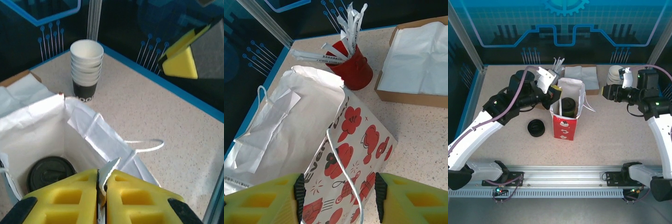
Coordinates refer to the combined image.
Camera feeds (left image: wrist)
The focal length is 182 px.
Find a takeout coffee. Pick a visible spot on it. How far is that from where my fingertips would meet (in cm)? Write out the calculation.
Where the fingertips would meet: pixel (102, 178), depth ≈ 9.3 cm
Takeout coffee: pixel (51, 174), depth ≈ 32.8 cm
Ahead = object depth - fingertip depth = 32.8 - 9.3 = 23.5 cm
Right of the fingertips ≈ -8.9 cm
Down from the fingertips ≈ 7.9 cm
Straight-line distance = √(ahead² + right² + down²) = √(23.5² + (-8.9)² + 7.9²) = 26.3 cm
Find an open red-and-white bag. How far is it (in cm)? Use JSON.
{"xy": [38, 130], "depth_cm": 29.6}
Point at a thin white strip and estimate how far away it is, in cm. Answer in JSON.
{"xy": [108, 167], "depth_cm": 8.3}
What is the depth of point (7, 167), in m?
0.196
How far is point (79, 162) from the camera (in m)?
0.377
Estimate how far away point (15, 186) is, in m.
0.194
